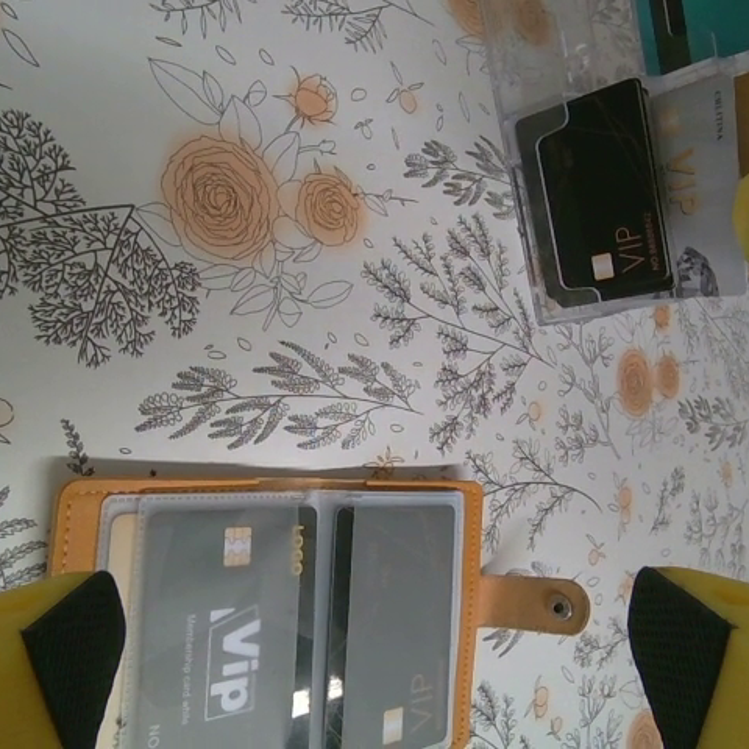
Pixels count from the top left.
Which thirds line could the grey VIP card located at x=223, y=578 reach without crossing the centre of the frame: right or left?
Answer:
Left.
Seen from the camera, does reaching the dark card located at x=394, y=553 from its right put the hand between the grey VIP card located at x=223, y=578 and the dark card located at x=394, y=553?
Answer:
No.
